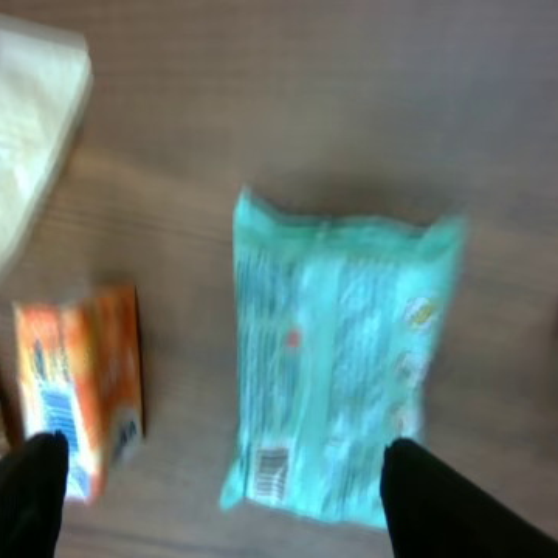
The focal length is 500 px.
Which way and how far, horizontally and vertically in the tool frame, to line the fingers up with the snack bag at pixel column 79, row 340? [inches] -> 2.1 in left and 0.9 in down
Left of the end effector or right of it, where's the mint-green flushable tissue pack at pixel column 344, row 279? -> right
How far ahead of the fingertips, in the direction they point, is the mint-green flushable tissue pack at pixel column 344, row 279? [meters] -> around 0.083 m
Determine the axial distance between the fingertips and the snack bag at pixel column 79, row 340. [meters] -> around 0.078 m
